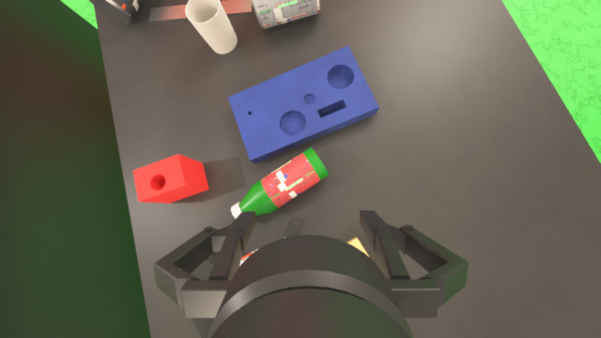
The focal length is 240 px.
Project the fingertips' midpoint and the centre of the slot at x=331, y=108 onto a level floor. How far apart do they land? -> 16.3cm.
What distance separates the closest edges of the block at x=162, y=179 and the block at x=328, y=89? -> 8.6cm.
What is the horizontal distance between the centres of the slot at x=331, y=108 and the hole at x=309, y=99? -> 4.0cm.
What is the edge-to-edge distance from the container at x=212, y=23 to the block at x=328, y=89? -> 9.9cm.
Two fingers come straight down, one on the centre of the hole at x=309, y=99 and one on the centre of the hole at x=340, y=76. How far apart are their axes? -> 6.1cm.
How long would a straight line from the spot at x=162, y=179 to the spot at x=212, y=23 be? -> 25.6cm.
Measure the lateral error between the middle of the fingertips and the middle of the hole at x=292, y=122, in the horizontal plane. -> 14.8cm.
